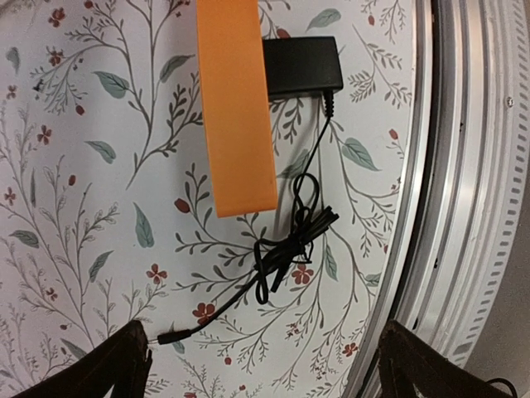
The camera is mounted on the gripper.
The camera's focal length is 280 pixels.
> gripper to the black plug adapter: go left or go right? Answer in a sentence.
Measured against the claw, the black plug adapter lies right.
> To point directly at the black plug adapter, which way does the arm need to shift in the wrist camera view, upward or downward? Answer in a sentence.
In the camera picture, the jaws need to travel toward the black plug adapter by going up.
> How far must the jaws travel forward to reach the level of the black plug adapter? [centimeters] Answer in a sentence.
Ignoring sideways offset, the black plug adapter is ahead of the fingertips along the gripper's pointing direction by 10.7 cm.
